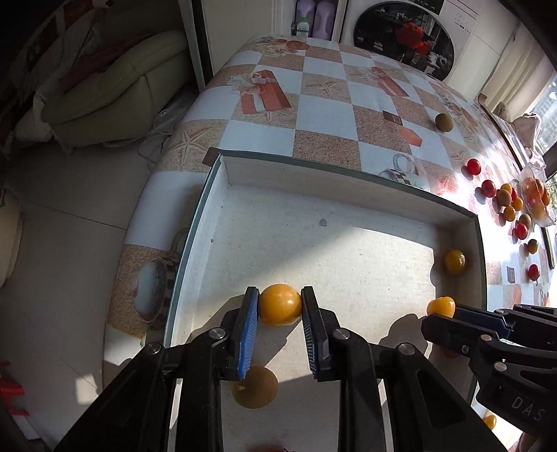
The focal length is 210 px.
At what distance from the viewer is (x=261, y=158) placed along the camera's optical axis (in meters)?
0.127

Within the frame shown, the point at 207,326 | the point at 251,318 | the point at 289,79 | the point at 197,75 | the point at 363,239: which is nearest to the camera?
the point at 251,318

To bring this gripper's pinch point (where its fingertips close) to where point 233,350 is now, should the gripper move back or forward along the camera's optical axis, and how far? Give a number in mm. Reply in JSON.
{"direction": "back", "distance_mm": 58}

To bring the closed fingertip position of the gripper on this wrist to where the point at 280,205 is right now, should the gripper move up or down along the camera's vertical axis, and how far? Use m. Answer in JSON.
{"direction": "up", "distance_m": 0.057}

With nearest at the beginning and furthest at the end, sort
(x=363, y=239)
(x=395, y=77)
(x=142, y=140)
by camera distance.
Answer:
(x=363, y=239) < (x=395, y=77) < (x=142, y=140)

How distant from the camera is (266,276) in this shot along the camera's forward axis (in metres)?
0.134

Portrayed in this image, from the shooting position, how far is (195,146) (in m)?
0.166

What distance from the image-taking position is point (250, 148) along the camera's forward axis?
17.0 centimetres

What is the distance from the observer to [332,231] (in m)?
0.147

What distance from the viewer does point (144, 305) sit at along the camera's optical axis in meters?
0.121

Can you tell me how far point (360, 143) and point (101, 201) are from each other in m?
1.123

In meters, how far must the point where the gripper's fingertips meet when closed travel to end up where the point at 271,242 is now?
0.033

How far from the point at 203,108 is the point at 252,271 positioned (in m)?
0.178

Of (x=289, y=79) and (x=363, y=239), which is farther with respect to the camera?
(x=289, y=79)

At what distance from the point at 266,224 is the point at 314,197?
4.0 centimetres

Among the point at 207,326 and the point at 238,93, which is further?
the point at 238,93

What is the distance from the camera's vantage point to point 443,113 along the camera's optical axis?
0.190 metres

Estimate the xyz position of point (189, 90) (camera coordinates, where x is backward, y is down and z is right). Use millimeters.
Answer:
(-908, -810, -499)

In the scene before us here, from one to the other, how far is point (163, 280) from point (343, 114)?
22.9 cm

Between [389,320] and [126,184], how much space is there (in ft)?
3.578

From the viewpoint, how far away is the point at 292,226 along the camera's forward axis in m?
0.146

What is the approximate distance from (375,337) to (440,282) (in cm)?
7.5

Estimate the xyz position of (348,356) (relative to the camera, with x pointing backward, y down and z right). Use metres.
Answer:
(-0.064, 0.042, 0.024)

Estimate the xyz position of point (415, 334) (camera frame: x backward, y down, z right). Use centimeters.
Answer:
(-12.3, 7.1, 9.9)

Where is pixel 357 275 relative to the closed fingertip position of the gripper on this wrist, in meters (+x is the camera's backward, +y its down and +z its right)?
(-0.006, -0.009, 0.052)

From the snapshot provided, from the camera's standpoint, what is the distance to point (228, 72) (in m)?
0.216

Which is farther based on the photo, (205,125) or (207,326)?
(205,125)
